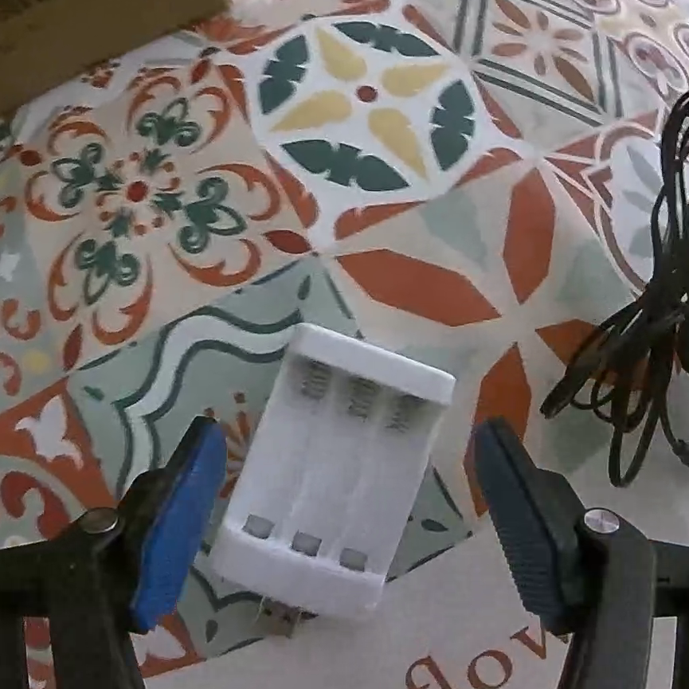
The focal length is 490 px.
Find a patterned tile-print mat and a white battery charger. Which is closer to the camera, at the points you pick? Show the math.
Patterned tile-print mat: pixel (371, 95), depth ≈ 17.3 cm
White battery charger: pixel (335, 470), depth ≈ 12.6 cm
Compare the depths: 12.6 < 17.3
Closer: white battery charger
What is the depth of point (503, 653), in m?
0.12
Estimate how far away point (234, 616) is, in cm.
12.2
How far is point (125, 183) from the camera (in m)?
0.16
